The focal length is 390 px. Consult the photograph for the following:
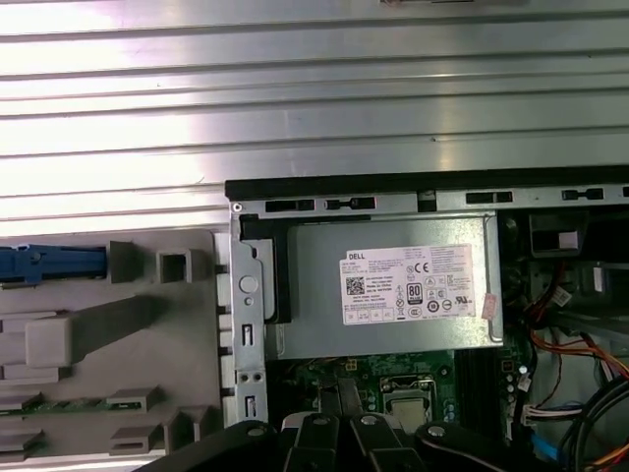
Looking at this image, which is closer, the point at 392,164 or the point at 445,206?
the point at 445,206

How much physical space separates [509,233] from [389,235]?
78mm

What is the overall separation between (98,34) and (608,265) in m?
0.499

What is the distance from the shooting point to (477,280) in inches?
8.81

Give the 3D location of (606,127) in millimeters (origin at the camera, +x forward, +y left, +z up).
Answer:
(392, -298, 116)

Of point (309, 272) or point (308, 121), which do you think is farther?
point (308, 121)

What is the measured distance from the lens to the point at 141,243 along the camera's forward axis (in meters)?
0.373

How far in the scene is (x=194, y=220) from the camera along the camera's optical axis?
0.379 meters

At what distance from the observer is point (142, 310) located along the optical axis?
1.168ft

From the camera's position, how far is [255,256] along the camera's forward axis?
20.8cm

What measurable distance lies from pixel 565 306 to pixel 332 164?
0.847 feet

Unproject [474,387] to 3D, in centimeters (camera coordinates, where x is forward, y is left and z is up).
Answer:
(35.8, -14.8, -13.6)

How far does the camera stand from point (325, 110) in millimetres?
387

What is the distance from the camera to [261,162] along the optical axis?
0.383 meters

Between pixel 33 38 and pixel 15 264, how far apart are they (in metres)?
0.284

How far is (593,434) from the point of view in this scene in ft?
1.196

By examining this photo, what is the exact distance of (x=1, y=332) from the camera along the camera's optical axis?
1.169 ft

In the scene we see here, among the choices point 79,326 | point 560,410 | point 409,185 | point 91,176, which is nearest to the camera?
point 409,185

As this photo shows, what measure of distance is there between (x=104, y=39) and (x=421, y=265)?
1.249 feet

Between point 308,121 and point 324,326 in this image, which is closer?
point 324,326

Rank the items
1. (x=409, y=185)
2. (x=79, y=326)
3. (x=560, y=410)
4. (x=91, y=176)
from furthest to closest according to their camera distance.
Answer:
(x=91, y=176) → (x=560, y=410) → (x=79, y=326) → (x=409, y=185)

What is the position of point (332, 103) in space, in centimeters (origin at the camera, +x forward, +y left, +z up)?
(38.7, -1.8, 13.7)

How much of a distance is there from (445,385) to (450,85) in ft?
0.967
